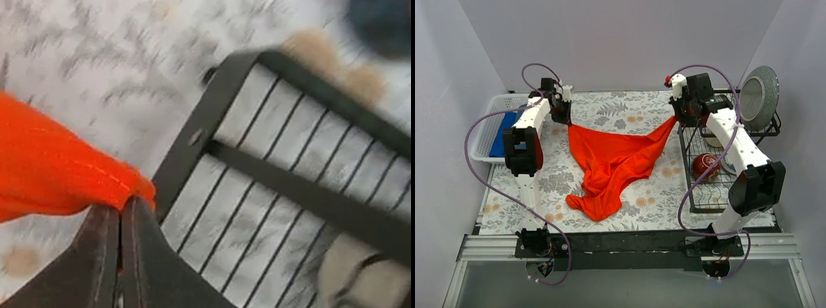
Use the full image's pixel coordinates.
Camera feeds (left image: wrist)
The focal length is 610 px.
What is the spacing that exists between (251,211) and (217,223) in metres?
0.02

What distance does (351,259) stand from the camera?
34.6cm

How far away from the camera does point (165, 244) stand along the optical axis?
0.11 metres

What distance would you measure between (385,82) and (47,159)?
28.8 centimetres

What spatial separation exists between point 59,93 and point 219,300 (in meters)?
0.28

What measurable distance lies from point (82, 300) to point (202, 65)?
0.951 ft

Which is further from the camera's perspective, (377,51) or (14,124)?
(377,51)

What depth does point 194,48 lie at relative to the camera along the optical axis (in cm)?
36.0

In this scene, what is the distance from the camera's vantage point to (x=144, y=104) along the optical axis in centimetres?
35.6

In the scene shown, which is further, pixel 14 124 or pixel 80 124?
pixel 80 124

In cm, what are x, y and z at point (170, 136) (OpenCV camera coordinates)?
(-2.2, -1.1, 36.3)

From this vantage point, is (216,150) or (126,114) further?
(126,114)

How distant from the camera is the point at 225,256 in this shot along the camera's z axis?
37.8 cm

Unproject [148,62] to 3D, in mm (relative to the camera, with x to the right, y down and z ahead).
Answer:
(-34, -54, 353)

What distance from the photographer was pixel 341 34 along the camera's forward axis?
0.38m

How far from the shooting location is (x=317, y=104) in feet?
1.18

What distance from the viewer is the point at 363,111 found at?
315mm
